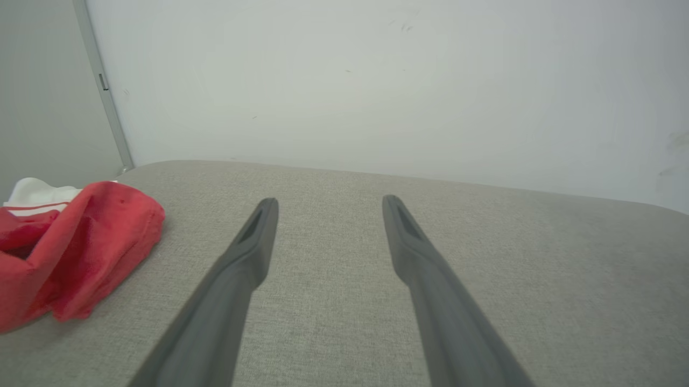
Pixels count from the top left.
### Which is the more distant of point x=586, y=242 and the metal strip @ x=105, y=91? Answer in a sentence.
The metal strip @ x=105, y=91 sits farther back.

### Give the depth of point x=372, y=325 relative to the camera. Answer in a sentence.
Its depth is about 21.5 centimetres.

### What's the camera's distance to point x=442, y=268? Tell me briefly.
7.0 centimetres, roughly.

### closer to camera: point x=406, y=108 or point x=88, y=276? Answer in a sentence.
It looks like point x=88, y=276 is nearer.

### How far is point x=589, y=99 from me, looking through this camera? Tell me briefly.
Close to 56.4 centimetres.

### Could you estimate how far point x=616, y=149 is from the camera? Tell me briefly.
Depth: 61.6 centimetres.

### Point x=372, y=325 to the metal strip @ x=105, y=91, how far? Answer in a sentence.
My estimate is 74.5 centimetres.

